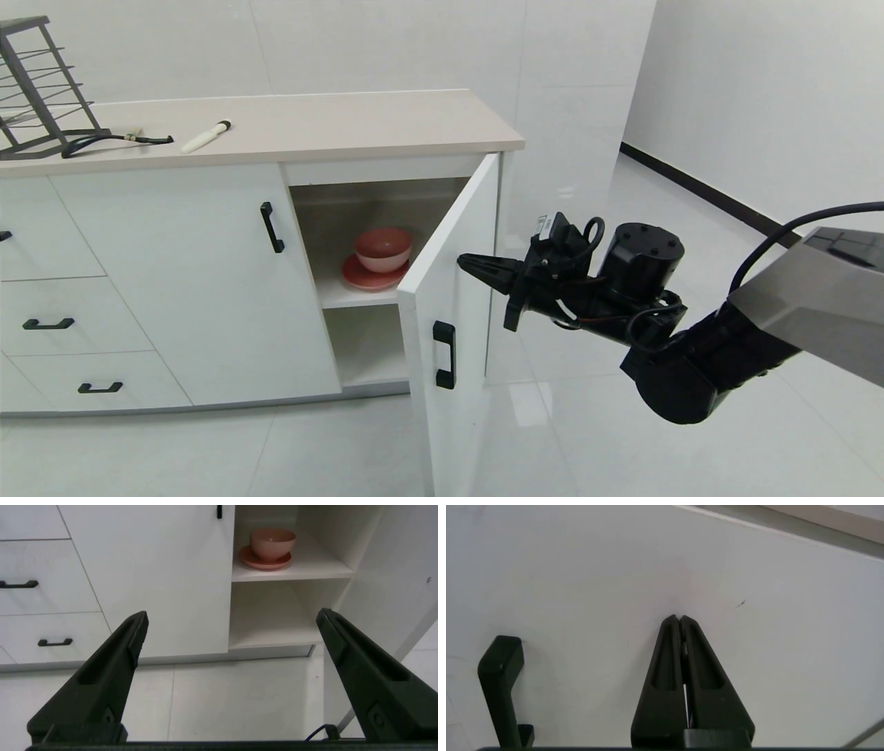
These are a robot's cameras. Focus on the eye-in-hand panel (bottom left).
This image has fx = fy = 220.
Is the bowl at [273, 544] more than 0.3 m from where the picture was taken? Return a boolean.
True
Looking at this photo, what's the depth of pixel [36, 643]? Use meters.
~0.729 m.
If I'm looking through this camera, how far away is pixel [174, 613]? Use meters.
~0.678 m.
